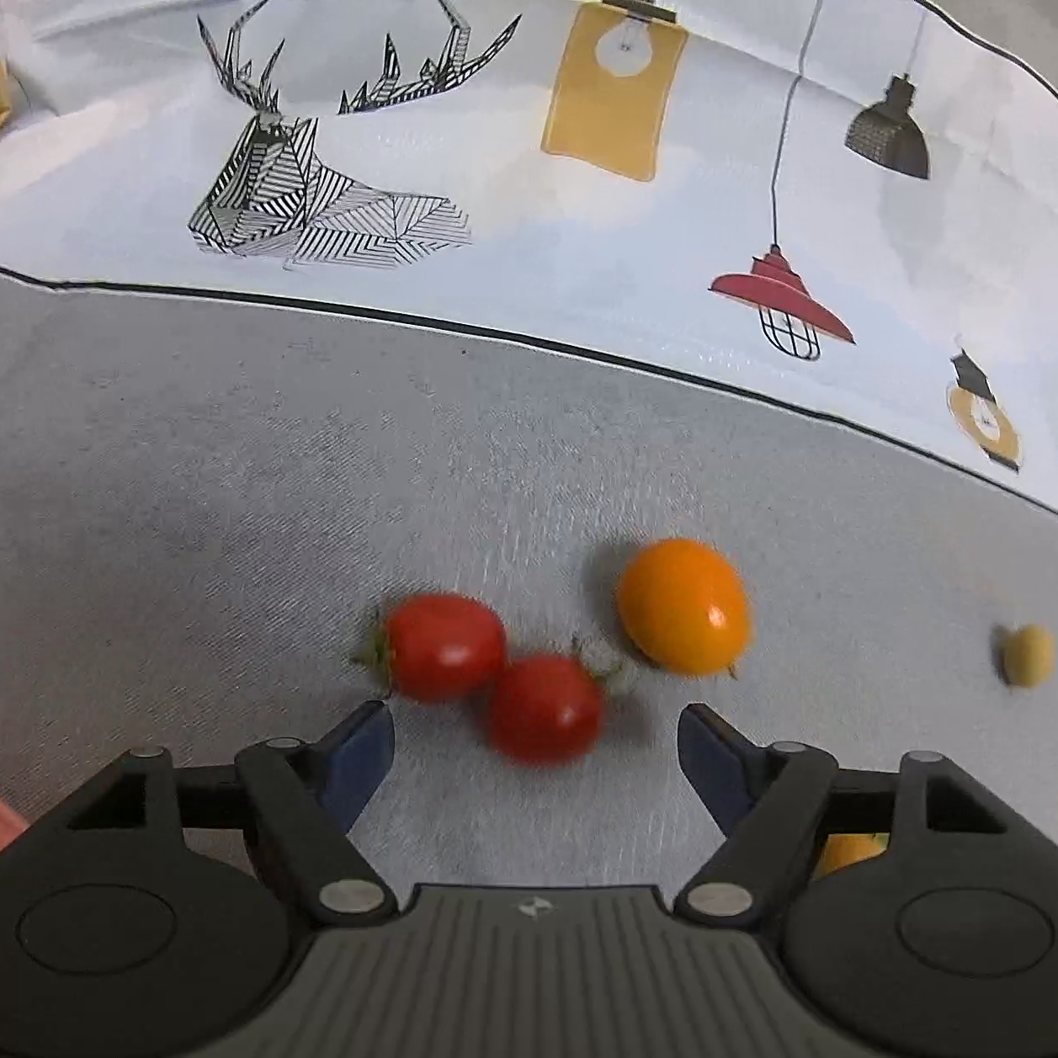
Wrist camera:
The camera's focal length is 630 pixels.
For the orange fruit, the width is 38 millimeters.
